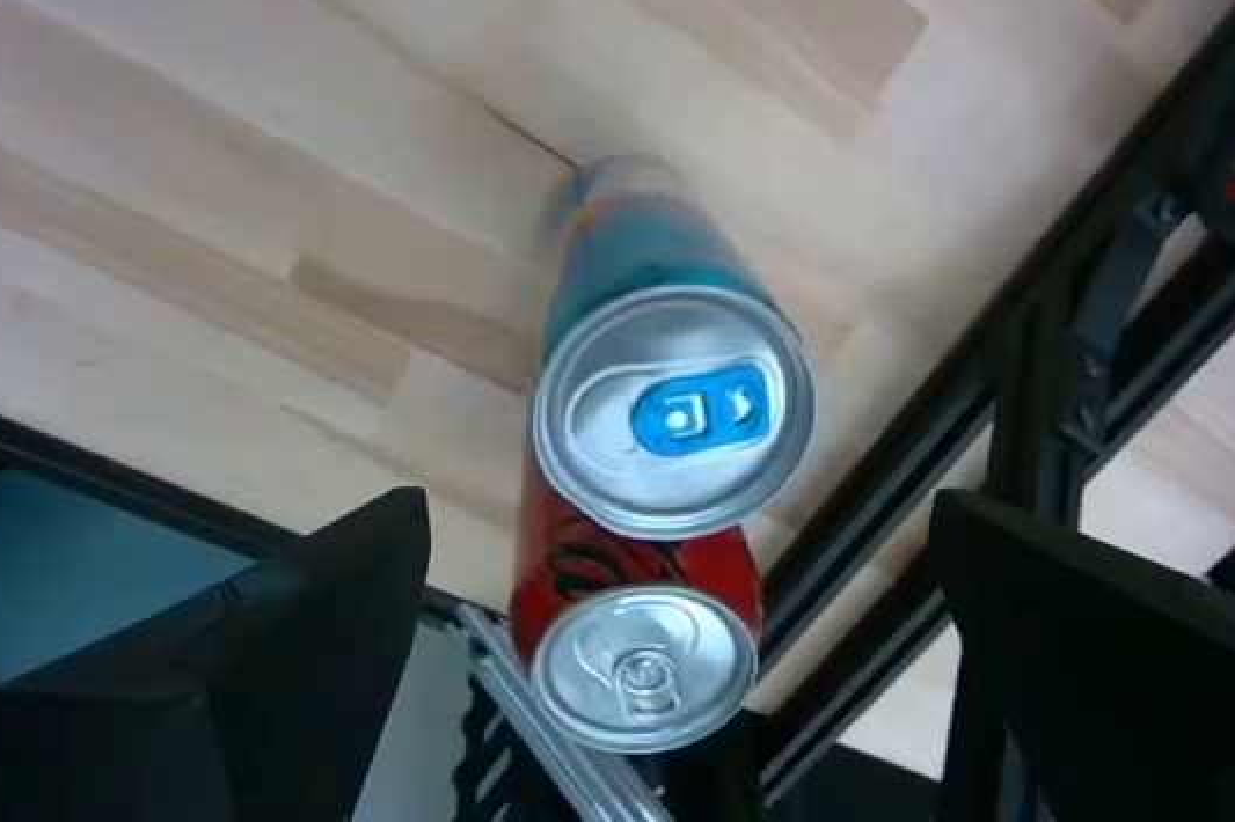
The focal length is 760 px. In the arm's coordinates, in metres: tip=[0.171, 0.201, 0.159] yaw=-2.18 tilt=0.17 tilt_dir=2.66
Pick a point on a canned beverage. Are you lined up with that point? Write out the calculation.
Canned beverage: pixel (675, 373)
Where the gripper would land: (682, 413)
Gap right in the picture ≈ -0.002 m
Gap up in the picture ≈ 0.007 m
Picture right, in the arm's axes = (cos(yaw), sin(yaw)) = (cos(-2.18), sin(-2.18)) = (-0.572, -0.820)
Picture up, in the arm's axes = (-sin(yaw), cos(yaw)) = (0.820, -0.572)
Move = gap right × picture right + gap up × picture up = -0.002 × (-0.572, -0.820) + 0.007 × (0.820, -0.572) = (0.007, -0.002) m
New position = tip + move = (0.171, 0.201) + (0.007, -0.002) = (0.178, 0.199) m
Length of the move = √(0.007² + (-0.002)²) = 0.007 m
Lined up (within 0.02 m)? 0.007 < 0.02, so yes
